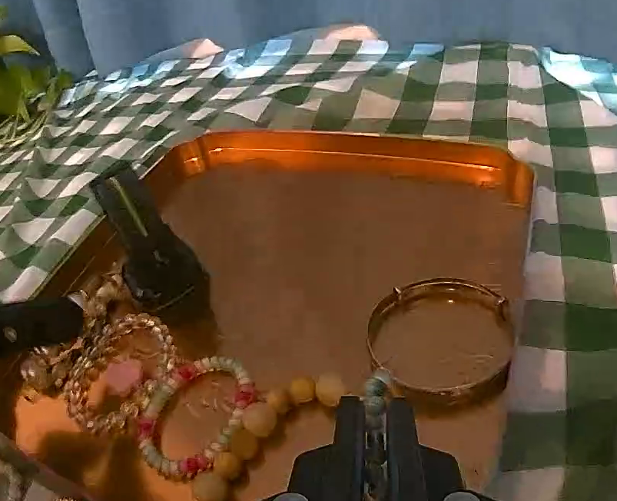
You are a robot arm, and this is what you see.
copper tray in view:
Yes
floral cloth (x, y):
Floral cloth not found
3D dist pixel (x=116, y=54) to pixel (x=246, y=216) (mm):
445
